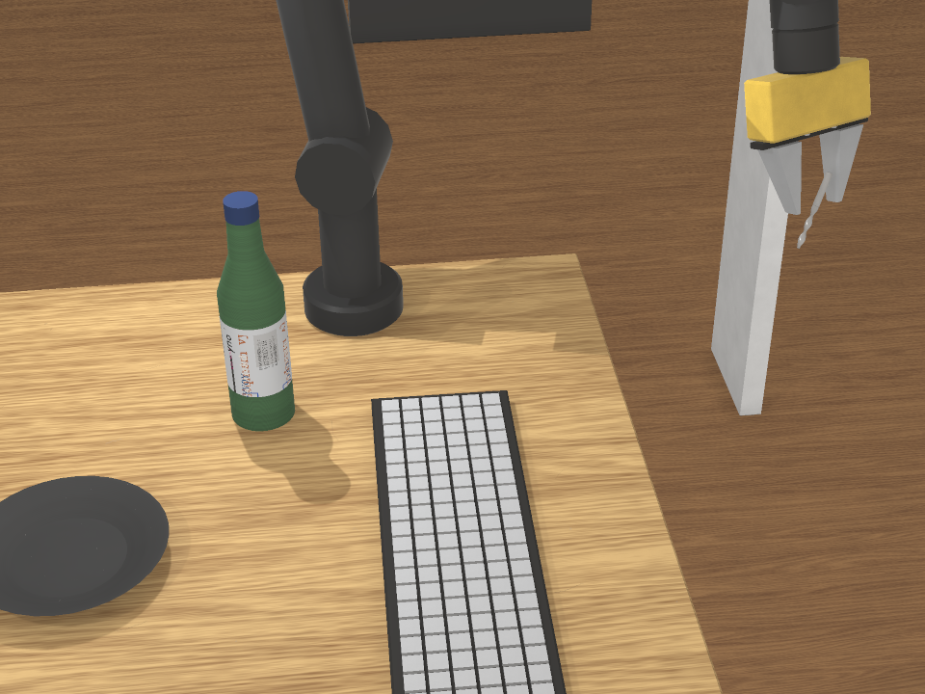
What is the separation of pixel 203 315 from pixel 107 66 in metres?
2.856

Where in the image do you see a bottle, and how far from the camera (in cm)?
(253,323), 132.6 cm

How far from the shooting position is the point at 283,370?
4.505ft

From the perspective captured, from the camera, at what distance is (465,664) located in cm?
113.5

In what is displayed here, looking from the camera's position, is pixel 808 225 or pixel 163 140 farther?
pixel 163 140

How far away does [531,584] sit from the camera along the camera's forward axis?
120.5 cm

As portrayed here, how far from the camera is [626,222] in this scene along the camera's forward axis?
11.443 feet

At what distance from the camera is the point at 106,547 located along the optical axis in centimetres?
126.3

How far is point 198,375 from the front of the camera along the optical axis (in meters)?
1.469

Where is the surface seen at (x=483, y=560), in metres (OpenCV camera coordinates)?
(0.017, 0.175, 1.228)

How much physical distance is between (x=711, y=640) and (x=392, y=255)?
130.6 centimetres

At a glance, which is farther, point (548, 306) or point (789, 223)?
point (789, 223)

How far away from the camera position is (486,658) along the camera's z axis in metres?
1.140

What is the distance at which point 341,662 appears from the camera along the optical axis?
1.161 meters

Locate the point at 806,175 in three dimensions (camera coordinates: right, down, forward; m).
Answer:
(0.842, -0.419, 3.660)

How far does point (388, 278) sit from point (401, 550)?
1.280 ft

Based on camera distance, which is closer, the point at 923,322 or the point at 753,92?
the point at 753,92

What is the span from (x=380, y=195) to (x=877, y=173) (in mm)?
1221
